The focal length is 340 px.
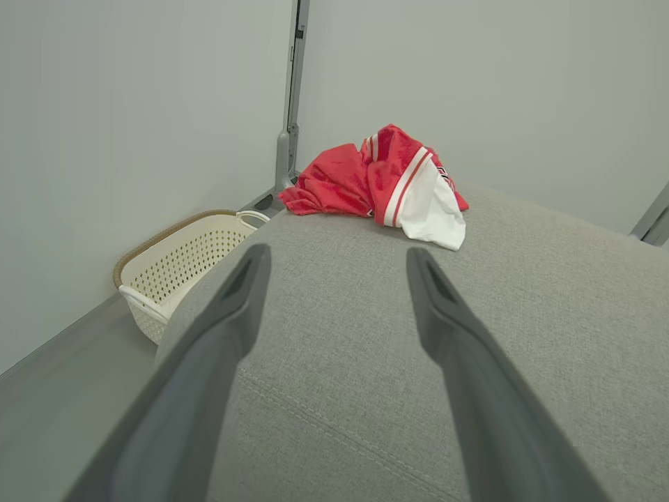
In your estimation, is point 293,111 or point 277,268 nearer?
point 277,268

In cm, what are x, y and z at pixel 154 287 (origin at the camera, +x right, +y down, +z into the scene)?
(-34.3, 6.9, 63.6)

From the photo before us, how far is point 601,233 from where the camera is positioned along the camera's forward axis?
1.630ft

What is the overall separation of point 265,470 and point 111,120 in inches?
19.88

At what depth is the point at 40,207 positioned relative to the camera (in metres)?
0.433

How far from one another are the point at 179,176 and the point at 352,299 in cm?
50.0

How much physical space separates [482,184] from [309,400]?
0.835m

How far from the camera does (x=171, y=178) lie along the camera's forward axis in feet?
2.083

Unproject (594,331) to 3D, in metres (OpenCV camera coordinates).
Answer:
(0.248, 0.077, 0.324)

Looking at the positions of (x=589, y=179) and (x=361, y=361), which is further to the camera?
(x=589, y=179)

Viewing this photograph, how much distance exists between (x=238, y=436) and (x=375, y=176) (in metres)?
0.299

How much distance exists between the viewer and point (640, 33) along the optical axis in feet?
2.097

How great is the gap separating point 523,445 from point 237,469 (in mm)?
283

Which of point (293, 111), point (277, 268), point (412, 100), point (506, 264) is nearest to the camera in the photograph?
point (277, 268)

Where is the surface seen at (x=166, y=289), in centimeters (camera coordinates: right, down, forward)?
(-33.2, 7.6, 66.5)

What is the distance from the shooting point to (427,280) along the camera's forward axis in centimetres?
9.1

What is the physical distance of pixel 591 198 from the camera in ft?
2.714

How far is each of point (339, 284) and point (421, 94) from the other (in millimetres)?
730

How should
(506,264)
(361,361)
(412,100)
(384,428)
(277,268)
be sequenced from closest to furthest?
1. (384,428)
2. (361,361)
3. (277,268)
4. (506,264)
5. (412,100)

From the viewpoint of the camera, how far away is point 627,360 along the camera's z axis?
30.1 cm

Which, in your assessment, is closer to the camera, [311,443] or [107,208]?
[311,443]

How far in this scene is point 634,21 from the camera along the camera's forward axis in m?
0.633

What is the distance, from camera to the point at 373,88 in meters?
0.908
